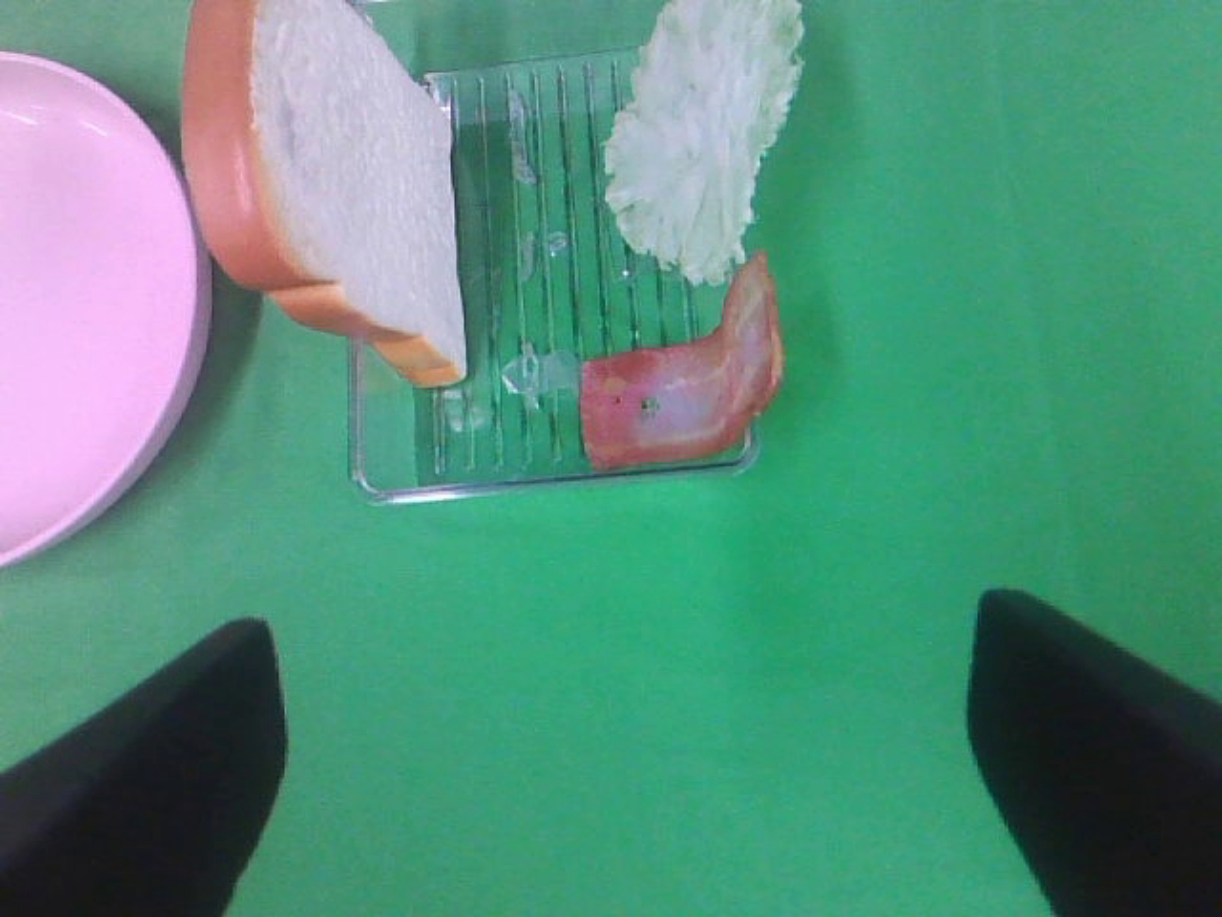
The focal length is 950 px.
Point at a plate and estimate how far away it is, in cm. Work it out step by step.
Location: (104, 262)
Edges: (105, 88), (105, 509)
Apparent span = 509 - 88 = 421 px
True span ~ 15.8 cm
Distance = focal length * true span / apparent span = 950 * 15.8 / 421 = 35.7 cm
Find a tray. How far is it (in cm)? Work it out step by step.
Location: (558, 295)
Edges: (515, 64), (556, 482)
Apparent span = sqrt((556 - 515)**2 + (482 - 64)**2) = 420 px
True span ~ 16.9 cm
Distance = focal length * true span / apparent span = 950 * 16.9 / 420 = 38.2 cm
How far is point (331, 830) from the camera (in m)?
0.336
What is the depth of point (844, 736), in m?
0.324
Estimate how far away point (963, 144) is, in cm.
35.9
